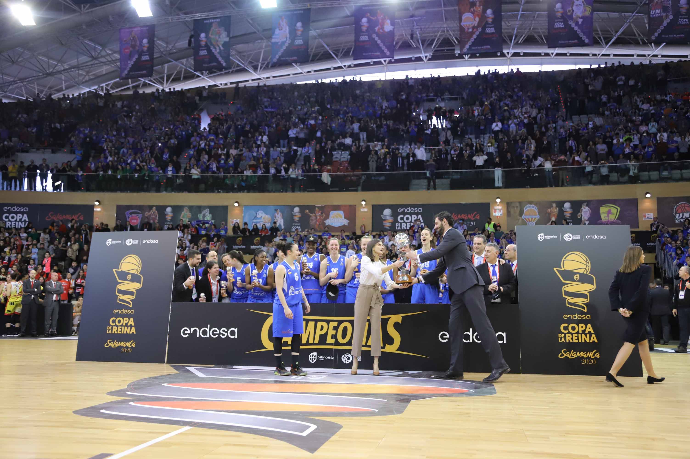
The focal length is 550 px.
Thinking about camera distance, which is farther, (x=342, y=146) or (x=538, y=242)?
(x=342, y=146)

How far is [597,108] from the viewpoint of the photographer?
80.0ft

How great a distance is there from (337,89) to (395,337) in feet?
74.5

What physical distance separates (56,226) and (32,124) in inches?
317

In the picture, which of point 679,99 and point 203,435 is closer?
point 203,435

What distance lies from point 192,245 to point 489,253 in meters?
14.5

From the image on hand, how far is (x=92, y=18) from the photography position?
2356 centimetres

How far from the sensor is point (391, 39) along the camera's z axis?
18.2 meters

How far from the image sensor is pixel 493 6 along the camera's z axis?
682 inches

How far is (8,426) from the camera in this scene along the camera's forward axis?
4223 millimetres

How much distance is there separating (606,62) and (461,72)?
771 centimetres

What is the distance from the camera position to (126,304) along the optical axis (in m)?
9.10

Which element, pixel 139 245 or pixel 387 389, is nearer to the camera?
pixel 387 389

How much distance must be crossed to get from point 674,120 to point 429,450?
22.7 m

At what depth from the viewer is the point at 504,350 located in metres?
7.88

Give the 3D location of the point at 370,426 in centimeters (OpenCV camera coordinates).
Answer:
(20, 160, 441)

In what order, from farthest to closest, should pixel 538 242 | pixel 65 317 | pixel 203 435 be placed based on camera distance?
1. pixel 65 317
2. pixel 538 242
3. pixel 203 435

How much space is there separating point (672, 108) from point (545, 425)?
22.7m

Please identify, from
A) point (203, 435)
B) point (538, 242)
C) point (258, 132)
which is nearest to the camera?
point (203, 435)

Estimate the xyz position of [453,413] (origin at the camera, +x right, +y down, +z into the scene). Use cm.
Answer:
(99, 168, 498)

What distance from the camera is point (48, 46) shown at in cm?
2784

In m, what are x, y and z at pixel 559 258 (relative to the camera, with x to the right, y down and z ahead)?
(3.22, 0.44, 8.20)

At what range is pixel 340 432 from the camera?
13.8 ft
